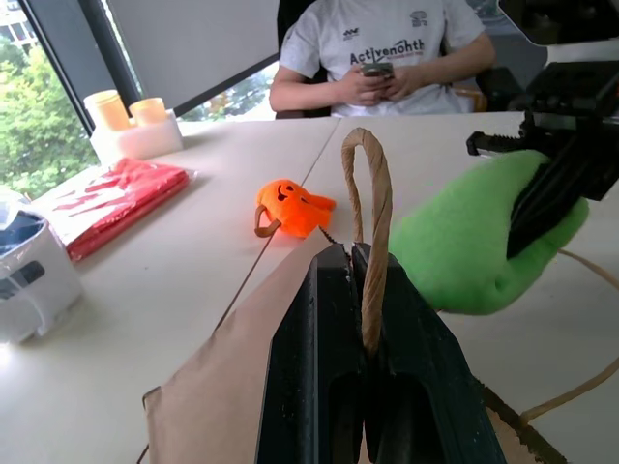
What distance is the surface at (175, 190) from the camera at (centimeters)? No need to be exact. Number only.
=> 55
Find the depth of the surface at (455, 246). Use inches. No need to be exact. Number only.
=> 6
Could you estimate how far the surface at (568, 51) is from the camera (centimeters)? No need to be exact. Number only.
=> 18
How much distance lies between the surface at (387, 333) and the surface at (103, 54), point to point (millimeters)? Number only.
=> 1064
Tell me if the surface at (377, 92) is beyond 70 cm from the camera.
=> Yes.
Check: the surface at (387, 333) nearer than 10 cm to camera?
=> Yes.
